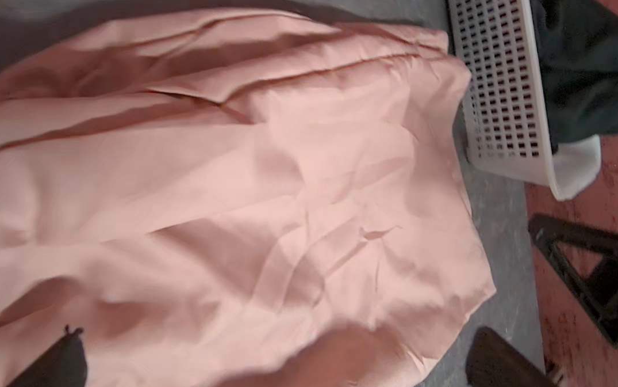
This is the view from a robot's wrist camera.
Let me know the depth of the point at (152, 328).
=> I'd estimate 7.4 inches.
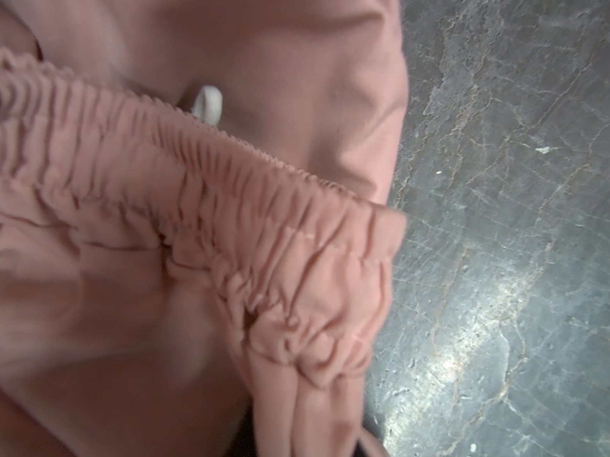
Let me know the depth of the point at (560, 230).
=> I'd estimate 6.3 inches.
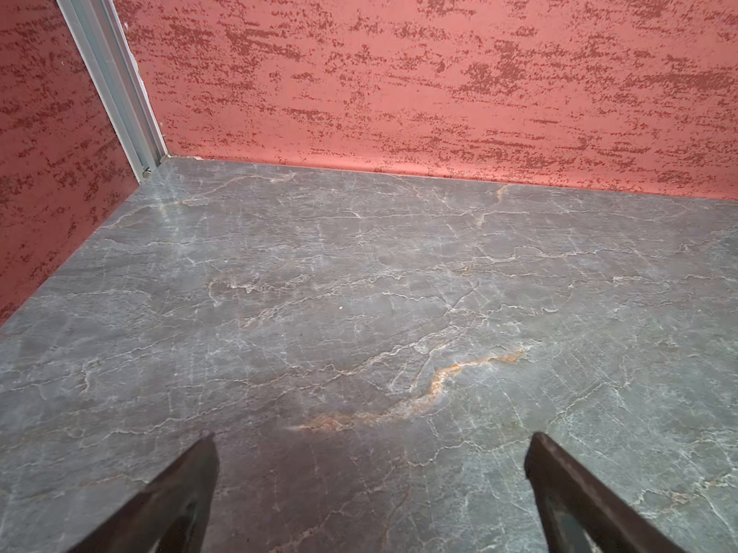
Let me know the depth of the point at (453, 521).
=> I'd estimate 6.4 inches.
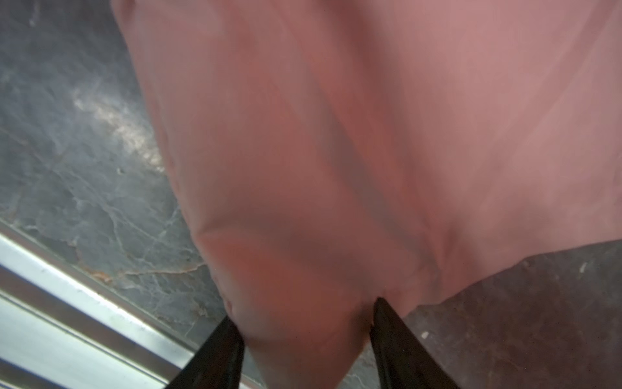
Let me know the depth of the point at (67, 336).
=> I'd estimate 3.3 inches.
